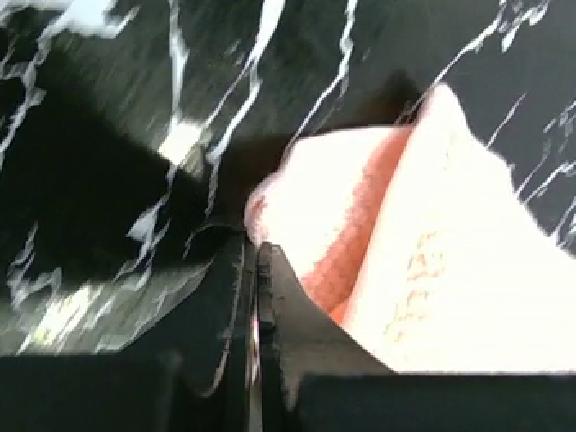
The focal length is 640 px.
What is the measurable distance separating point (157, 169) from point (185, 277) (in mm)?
30

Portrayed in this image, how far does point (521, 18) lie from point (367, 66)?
5.6 cm

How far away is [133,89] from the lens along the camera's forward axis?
12.0 cm

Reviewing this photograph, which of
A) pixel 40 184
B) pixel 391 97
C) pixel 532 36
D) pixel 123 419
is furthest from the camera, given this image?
pixel 532 36

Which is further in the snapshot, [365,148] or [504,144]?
[504,144]

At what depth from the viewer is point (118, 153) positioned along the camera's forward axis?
0.406 ft

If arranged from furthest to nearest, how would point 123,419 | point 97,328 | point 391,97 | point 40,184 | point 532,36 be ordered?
1. point 532,36
2. point 391,97
3. point 97,328
4. point 40,184
5. point 123,419

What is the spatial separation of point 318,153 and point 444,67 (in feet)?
0.146

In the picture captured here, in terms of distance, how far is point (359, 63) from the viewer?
0.150 metres

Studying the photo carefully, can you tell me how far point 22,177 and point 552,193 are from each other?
0.185 meters

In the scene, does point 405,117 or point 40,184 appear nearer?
point 40,184

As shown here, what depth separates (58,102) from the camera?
112mm

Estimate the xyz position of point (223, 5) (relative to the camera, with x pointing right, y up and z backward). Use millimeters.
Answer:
(-13, 41, -122)

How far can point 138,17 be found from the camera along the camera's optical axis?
0.372 ft

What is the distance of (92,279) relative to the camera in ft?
0.439

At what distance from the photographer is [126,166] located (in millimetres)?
126

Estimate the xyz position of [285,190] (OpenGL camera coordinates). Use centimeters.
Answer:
(-0.1, 0.6, -14.9)

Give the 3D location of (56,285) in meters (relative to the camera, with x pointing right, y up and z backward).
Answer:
(-0.047, -0.014, -0.129)

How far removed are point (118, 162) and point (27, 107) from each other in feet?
0.071

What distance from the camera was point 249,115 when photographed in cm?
13.8

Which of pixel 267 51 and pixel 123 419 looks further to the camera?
pixel 267 51

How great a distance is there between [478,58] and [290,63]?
6.4 cm

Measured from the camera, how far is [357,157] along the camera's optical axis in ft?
0.522
